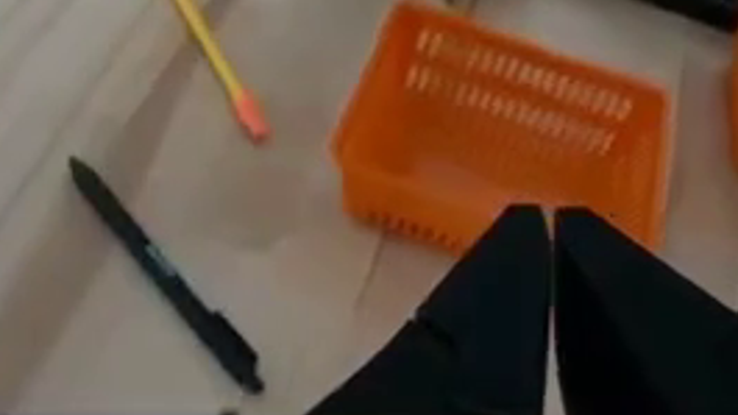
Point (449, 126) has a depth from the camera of 49.3 cm.
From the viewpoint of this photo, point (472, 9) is 54.8 cm away.
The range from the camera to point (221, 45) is 50.1 cm.
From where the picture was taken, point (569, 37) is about 54.7 cm away.
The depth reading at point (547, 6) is 56.1 cm.
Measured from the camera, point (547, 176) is 48.4 cm away.
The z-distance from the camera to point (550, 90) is 47.1 cm.
